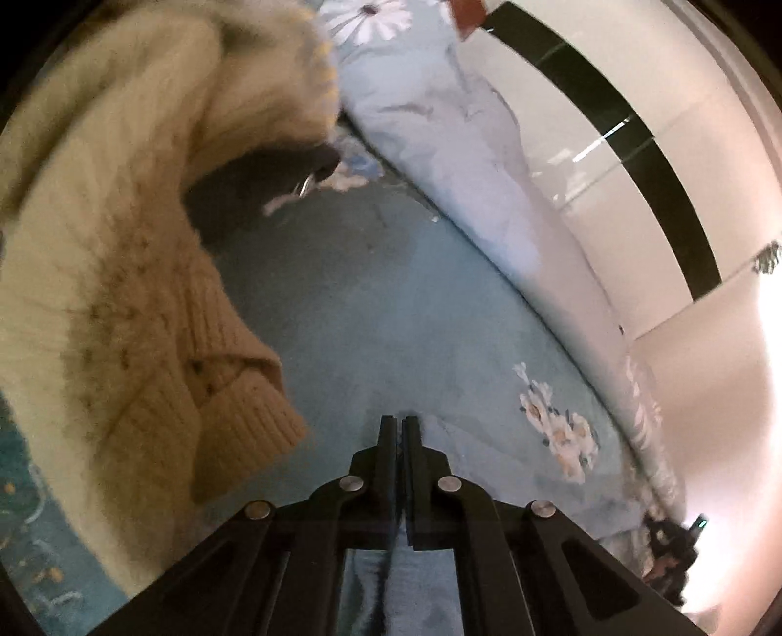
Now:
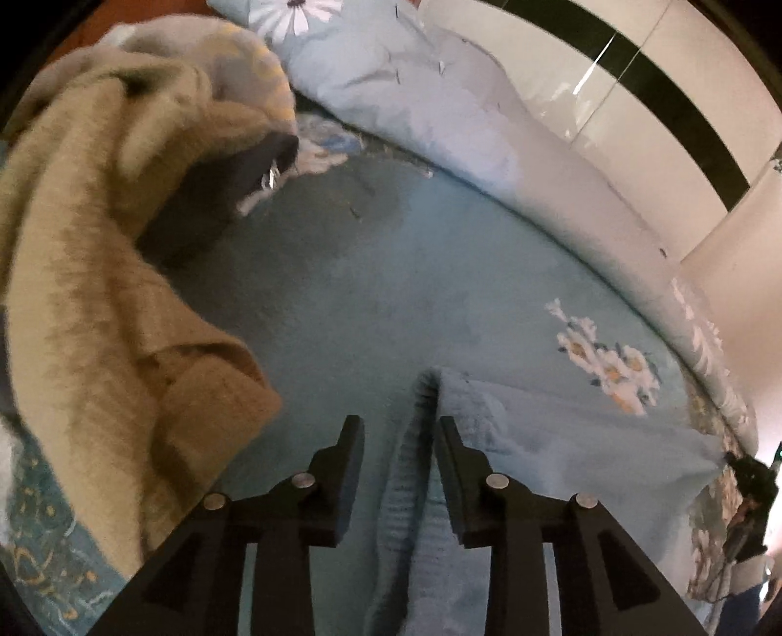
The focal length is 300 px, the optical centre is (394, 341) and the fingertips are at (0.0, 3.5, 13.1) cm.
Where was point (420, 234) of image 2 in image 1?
[423, 278]
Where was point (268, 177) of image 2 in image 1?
[303, 184]
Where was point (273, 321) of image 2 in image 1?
[286, 336]
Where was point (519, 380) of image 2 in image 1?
[484, 432]
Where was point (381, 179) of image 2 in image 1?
[394, 213]
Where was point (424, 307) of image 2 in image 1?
[420, 351]
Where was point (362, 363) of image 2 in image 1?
[363, 396]
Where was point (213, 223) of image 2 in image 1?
[238, 213]
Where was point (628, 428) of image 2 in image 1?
[566, 485]
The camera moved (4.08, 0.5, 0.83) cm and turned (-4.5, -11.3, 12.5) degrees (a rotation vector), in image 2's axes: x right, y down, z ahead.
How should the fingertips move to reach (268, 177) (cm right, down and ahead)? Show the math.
Match in image 1: (303, 184)
Lens distortion: too large to triangulate
Depth ≈ 19.1 cm
Right of the camera ≈ -9.7 cm
Down from the camera ≈ -12.6 cm
Offset = (right, down, depth) - fingertips = (-9.7, -12.6, 19.1) - (0.0, 3.5, 13.1) = (-9.7, -16.1, 6.0) cm
If I closed now, would that point be between the fingertips? no
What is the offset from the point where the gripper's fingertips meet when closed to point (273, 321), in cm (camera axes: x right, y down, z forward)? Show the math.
Match in image 1: (286, 336)
Lens distortion: small
Corrected for the turn = (286, 336) rotated by (4.5, 11.3, -12.5) degrees = (348, 329)
Shift in x = 348 - 273 = 75 px
Pixels from centre = 348 - 394 = -46 px
Depth = (focal length × move right - pixels from centre × move ahead) / shift = (300 × 4.08 - (-46) × 0.83) / 75 = (1224 - (-38.18)) / 75 = 1262.18 / 75 = 16.8 cm
Right of the camera ≈ -7.2 cm
Down from the camera ≈ -1.2 cm
Offset = (right, down, depth) - fingertips = (-7.2, -1.2, 16.8) - (0.0, 3.5, 13.1) = (-7.2, -4.7, 3.7) cm
If I closed now, would that point be between the fingertips? no
